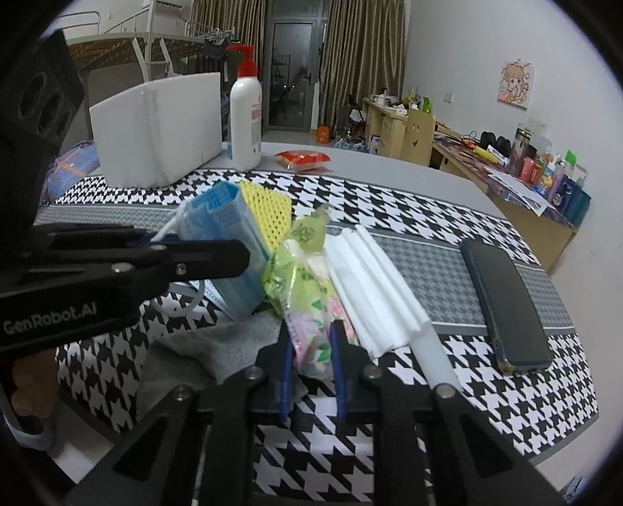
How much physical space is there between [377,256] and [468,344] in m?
0.10

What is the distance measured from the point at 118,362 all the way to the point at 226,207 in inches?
5.20

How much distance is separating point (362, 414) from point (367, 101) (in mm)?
3135

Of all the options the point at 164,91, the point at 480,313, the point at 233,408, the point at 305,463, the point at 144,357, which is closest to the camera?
the point at 233,408

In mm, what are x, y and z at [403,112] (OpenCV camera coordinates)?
(719, -1114, 1563)

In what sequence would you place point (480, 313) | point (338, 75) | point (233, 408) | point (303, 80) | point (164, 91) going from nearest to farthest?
point (233, 408) < point (480, 313) < point (164, 91) < point (338, 75) < point (303, 80)

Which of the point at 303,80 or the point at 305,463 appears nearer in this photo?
the point at 305,463

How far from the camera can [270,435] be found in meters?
0.10

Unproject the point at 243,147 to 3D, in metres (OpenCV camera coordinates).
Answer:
(-0.098, -0.153, 0.316)

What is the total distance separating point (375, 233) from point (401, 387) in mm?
193

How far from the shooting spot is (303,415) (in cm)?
11.0

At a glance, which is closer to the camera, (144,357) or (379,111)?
(144,357)

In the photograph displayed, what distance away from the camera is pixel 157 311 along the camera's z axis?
0.15 m

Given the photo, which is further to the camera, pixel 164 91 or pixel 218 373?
pixel 164 91

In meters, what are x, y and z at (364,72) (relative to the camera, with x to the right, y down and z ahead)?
(0.758, -2.654, 2.733)

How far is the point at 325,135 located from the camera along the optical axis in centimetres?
305.8

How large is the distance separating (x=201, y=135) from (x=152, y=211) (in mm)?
163

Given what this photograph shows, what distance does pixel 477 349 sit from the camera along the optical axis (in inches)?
5.65

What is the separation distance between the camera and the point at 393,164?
1.432 feet

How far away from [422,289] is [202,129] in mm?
383

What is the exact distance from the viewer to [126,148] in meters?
0.25

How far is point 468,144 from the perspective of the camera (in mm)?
925

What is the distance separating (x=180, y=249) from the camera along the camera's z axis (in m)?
0.09
